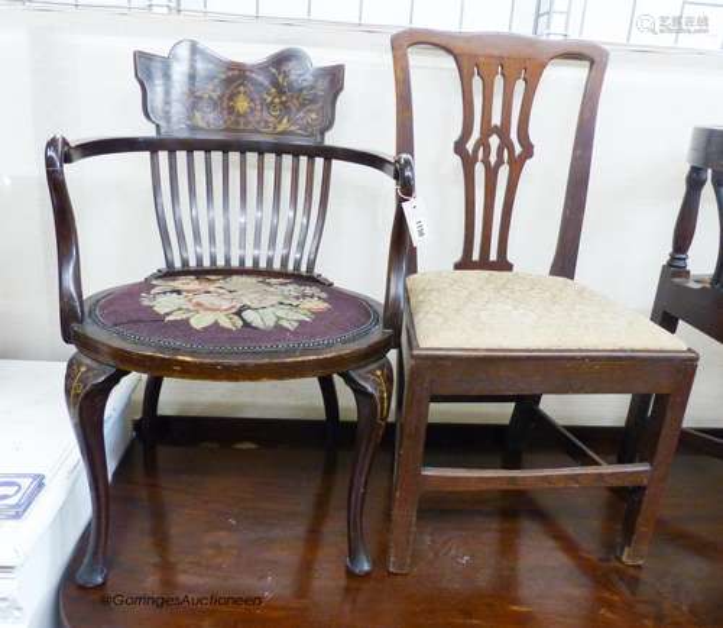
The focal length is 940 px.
Does the mahogany elbow chair at (227, 259) measure less than 41 cm from side to side?
[A] Yes
[B] No
B

how long is the upholstered drop-in seat at (233, 314) actually, not in the image
[A] 31 cm
[B] 44 cm
B

How long is the mahogany elbow chair at (227, 259) please?
[A] 178 cm
[B] 49 cm
[C] 26 cm
[D] 93 cm
D

What's the camera depth reading for the paper auction tag at (415, 220)?
[A] 252 cm
[B] 143 cm
B

